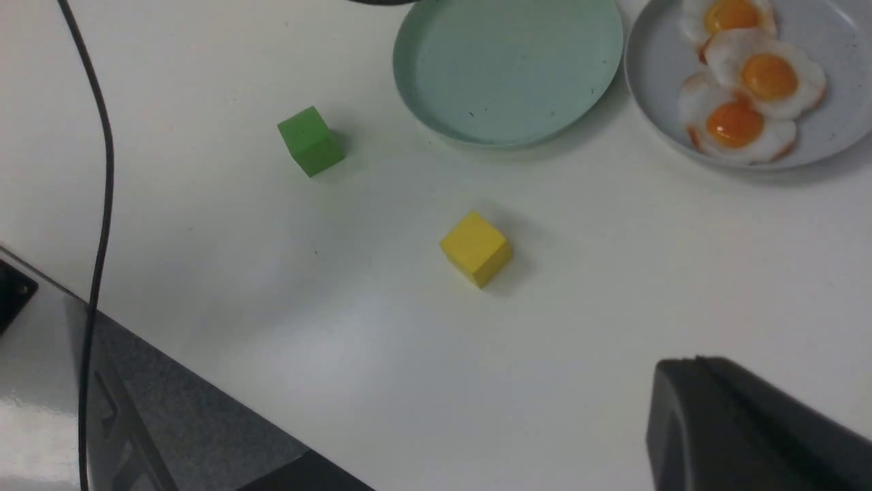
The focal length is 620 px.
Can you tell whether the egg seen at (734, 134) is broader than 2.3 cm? Yes.
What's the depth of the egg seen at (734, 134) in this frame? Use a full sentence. The z-distance from the camera to the egg seen at (734, 134) is 45.0 cm.
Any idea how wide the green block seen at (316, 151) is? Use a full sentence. A grasp on the green block seen at (316, 151) requires a jaw opening of about 3.5 cm.
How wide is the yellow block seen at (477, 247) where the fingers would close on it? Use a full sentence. A grasp on the yellow block seen at (477, 247) requires a jaw opening of about 4.5 cm.
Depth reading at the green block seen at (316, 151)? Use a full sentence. The depth of the green block seen at (316, 151) is 49.3 cm.
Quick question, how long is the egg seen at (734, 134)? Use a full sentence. The true length of the egg seen at (734, 134), not its pixel size, is 8.5 cm.
